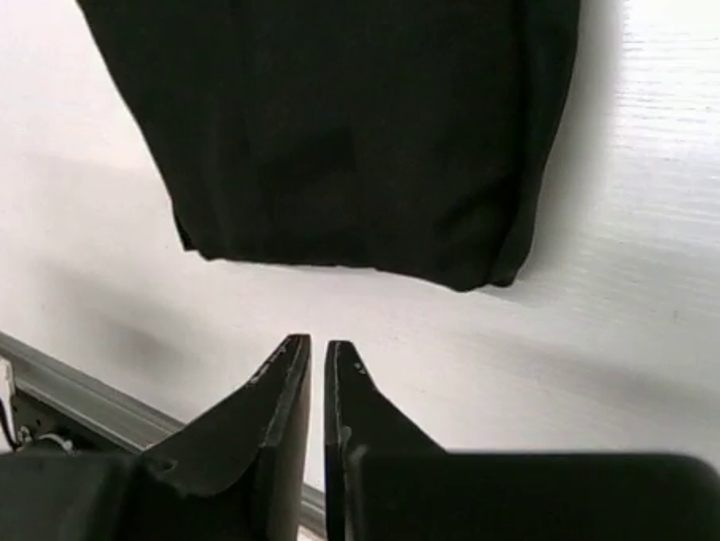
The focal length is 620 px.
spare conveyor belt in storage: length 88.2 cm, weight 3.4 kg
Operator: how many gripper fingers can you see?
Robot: Two
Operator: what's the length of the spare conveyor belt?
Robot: 88.2 cm
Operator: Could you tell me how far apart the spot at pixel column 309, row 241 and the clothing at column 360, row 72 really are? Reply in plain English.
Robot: They're about 9.4cm apart.
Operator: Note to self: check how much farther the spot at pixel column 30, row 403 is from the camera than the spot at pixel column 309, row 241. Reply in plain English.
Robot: The spot at pixel column 30, row 403 is farther by 23.2cm.
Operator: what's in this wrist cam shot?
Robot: A dark piece of fabric lies on a white surface, with a black two-fingered gripper in the foreground and a metal rail at the lower left.
